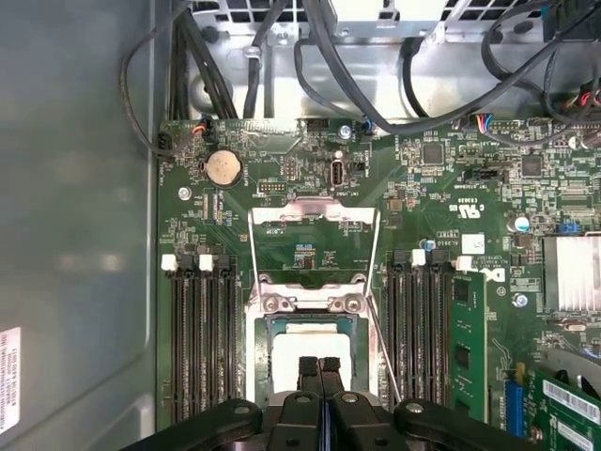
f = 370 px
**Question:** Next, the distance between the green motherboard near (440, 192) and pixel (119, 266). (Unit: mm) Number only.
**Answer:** 178

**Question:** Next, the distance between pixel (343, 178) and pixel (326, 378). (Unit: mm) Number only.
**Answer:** 118

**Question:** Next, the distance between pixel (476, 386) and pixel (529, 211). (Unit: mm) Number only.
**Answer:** 105

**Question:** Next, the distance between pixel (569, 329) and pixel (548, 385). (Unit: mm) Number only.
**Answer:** 47

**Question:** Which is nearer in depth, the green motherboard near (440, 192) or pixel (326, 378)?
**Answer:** pixel (326, 378)

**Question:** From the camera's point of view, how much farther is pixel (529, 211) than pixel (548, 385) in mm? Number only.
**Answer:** 36

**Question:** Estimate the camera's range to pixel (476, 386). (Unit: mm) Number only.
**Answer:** 185

